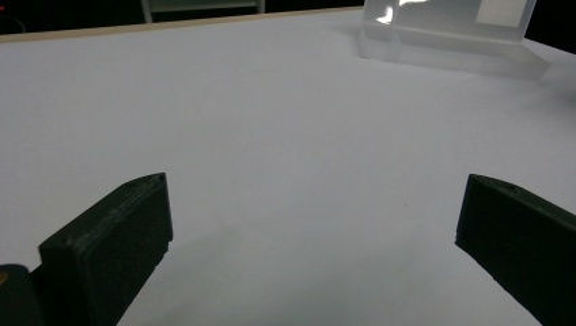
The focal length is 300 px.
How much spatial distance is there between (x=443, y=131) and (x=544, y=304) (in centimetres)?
20.8

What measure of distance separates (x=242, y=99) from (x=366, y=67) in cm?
16.1

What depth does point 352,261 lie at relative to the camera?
6.05 inches

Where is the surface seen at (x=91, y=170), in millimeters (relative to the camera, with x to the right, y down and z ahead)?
(-129, 5, 192)

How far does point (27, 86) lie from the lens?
0.267 m

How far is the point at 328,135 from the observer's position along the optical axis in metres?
0.238

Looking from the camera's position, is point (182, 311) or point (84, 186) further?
point (84, 186)

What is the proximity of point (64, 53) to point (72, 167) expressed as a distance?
0.209 meters

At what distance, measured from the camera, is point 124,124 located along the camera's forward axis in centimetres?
23.1

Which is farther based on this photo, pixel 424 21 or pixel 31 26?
pixel 31 26

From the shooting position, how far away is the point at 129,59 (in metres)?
0.321

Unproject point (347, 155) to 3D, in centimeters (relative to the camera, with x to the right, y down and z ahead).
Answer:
(4.4, -0.6, 21.9)

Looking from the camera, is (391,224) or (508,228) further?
(391,224)

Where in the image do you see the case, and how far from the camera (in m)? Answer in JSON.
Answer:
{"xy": [451, 34], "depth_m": 0.420}

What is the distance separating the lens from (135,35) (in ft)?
1.227

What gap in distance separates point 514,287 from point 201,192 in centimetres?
15.7

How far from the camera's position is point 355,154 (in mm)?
221

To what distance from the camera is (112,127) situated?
228 millimetres
